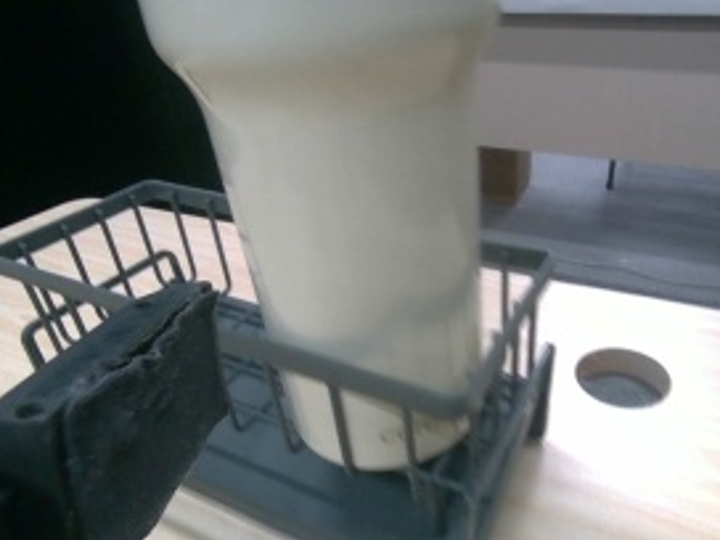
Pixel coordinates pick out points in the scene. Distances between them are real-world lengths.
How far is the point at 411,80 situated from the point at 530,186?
2162mm

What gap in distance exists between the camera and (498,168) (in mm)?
2010

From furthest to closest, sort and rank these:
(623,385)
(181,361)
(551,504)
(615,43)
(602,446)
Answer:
(615,43), (623,385), (602,446), (551,504), (181,361)

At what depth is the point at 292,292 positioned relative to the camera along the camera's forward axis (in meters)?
0.18

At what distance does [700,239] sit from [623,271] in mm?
336

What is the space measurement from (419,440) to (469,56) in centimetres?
12.7

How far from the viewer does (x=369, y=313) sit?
175mm

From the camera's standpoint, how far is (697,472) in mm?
241

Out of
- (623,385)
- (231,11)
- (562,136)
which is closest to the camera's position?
(231,11)

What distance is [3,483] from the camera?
6.0 centimetres

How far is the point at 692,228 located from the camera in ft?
5.81

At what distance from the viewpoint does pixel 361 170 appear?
0.15 m

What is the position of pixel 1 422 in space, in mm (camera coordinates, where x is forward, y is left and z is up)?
(58, 33, -14)

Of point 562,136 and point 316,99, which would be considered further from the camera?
point 562,136

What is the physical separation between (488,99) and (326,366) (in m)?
1.51

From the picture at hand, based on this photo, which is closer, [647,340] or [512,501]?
[512,501]

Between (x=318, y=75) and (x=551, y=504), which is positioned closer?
(x=318, y=75)

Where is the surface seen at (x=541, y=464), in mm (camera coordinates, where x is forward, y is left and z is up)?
(257, -84, -90)

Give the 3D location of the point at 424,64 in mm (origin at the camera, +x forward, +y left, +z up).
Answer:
(136, -16, 49)

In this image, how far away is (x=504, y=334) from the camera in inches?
7.04

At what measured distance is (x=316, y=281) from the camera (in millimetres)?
171

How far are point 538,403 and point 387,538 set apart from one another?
9.0 centimetres

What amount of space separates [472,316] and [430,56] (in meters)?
0.09
